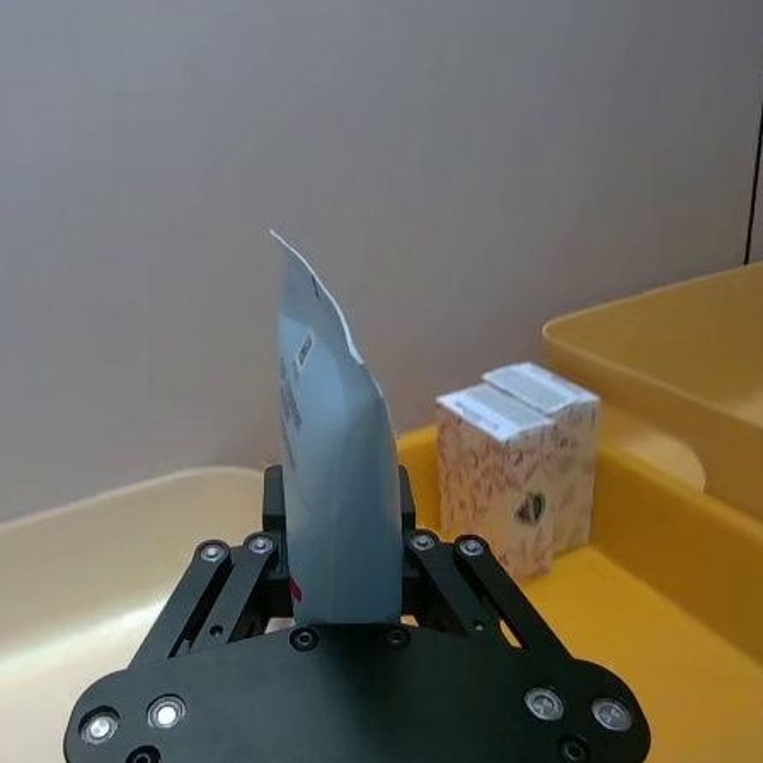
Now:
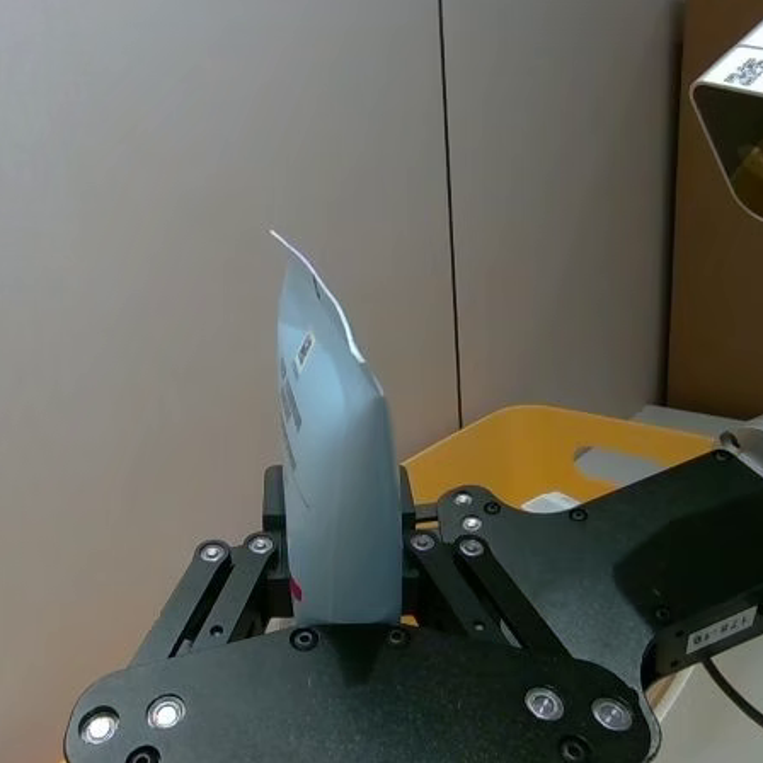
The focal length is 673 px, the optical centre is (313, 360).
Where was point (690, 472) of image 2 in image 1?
out of view
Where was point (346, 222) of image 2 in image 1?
out of view
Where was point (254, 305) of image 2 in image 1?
[522, 75]
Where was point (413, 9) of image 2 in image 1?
out of view
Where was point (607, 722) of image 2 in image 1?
on the gripper
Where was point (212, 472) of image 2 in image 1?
[458, 246]
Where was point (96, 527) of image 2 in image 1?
[345, 273]
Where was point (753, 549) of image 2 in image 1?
out of view
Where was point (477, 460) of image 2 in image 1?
[761, 303]
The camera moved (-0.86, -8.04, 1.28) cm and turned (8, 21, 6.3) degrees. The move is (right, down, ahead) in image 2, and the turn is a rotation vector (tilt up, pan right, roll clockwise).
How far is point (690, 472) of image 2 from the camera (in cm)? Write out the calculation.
Same point in image 1: out of view, so can't triangulate
Depth by eye ≈ 19.4 cm
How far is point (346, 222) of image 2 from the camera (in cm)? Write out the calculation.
Same point in image 1: out of view, so can't triangulate
Depth by eye ≈ 45.8 cm
